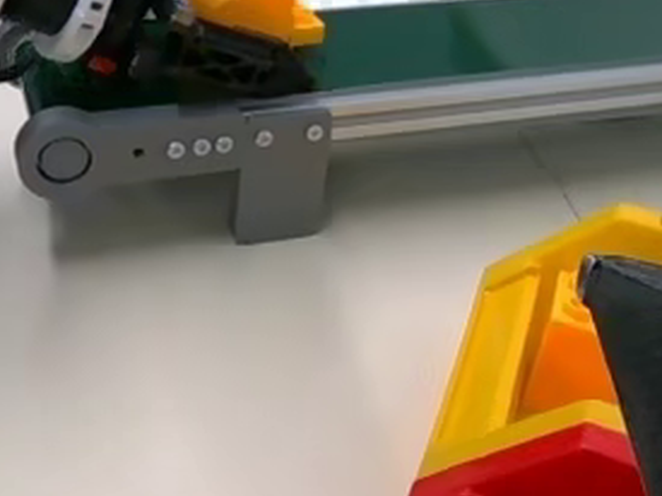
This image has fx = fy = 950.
1. Is the surface at (523, 68) more in the foreground than the surface at (446, 458)? (Y/N)
N
2. depth of the surface at (427, 333)
Use a full sentence.
Along the camera's viewing axis, the surface at (427, 333) is 40.5 cm out.
3. What's the distance to the surface at (569, 396) from the camera position? Use a full sentence.
The estimated depth of the surface at (569, 396) from the camera is 34.8 cm.
